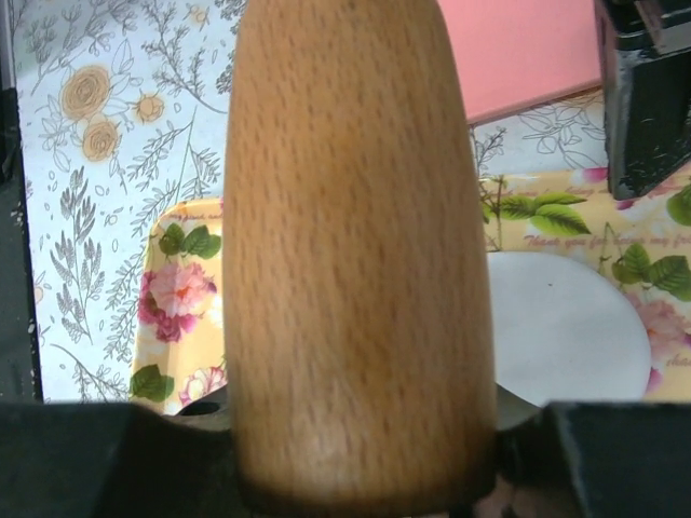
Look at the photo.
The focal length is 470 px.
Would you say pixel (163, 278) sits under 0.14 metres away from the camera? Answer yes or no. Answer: No.
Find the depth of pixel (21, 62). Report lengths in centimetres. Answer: 34.2 centimetres.
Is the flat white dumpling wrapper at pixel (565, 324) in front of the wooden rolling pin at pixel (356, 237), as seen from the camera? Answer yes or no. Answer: No.
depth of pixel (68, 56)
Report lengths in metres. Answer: 0.329 metres.
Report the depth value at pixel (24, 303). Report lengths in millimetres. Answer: 292 millimetres.
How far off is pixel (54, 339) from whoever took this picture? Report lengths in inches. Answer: 11.0 inches.
